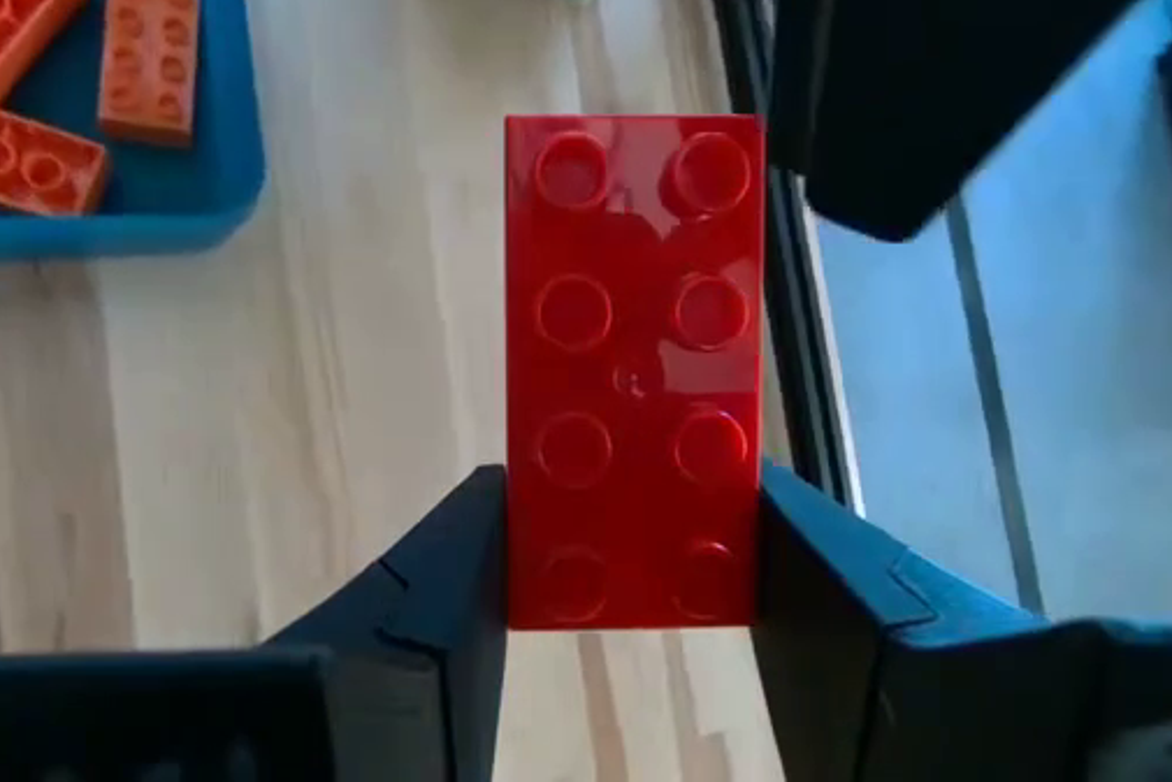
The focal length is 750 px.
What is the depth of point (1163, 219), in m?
2.141
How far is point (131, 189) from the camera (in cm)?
30.1
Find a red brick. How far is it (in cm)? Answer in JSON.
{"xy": [630, 370], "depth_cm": 9.2}
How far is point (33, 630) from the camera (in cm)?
27.0
